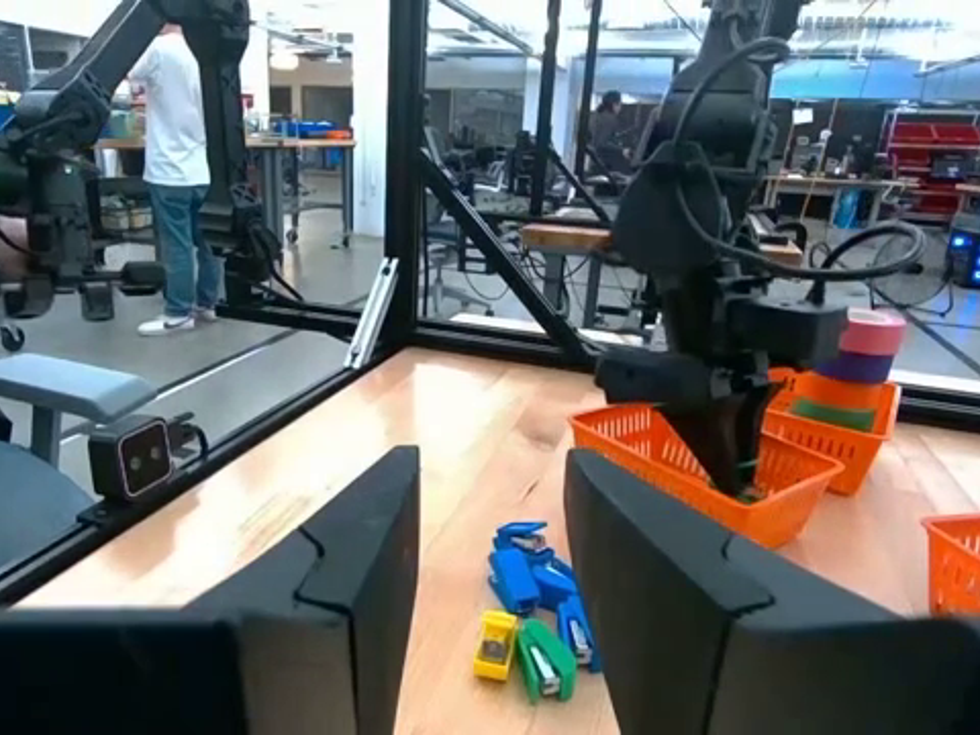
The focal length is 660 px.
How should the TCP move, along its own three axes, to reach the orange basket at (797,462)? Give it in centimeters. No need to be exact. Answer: Move the gripper 24 cm to the right, 17 cm down and 32 cm forward.
